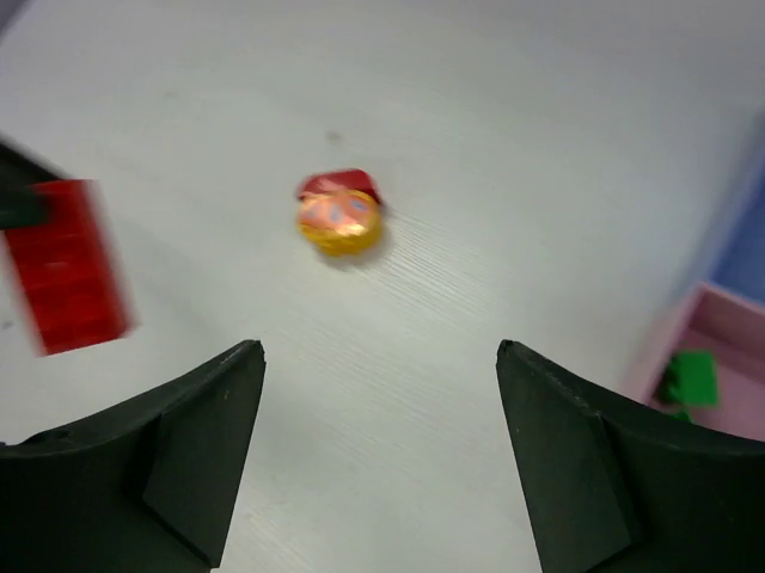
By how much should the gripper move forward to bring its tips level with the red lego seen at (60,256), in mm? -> Roughly 36 mm.
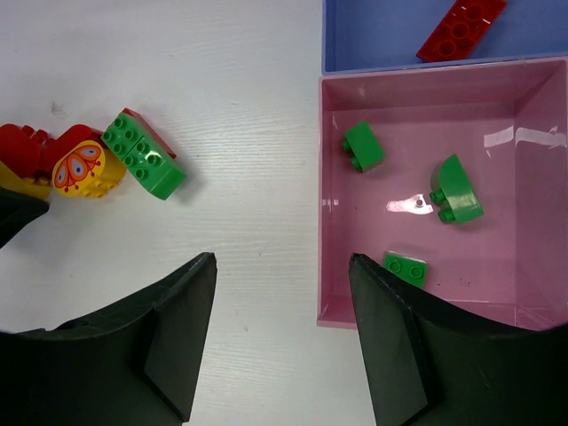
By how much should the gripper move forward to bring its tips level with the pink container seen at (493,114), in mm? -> Roughly 153 mm.
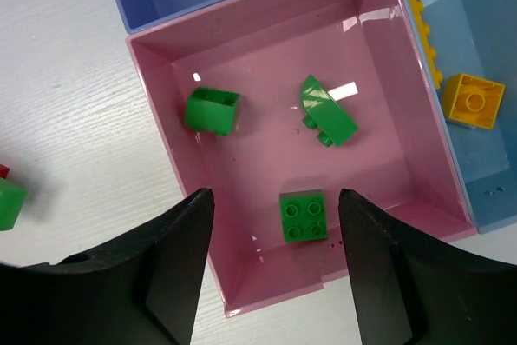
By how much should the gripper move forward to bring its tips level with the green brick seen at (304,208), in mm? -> Roughly 43 mm.
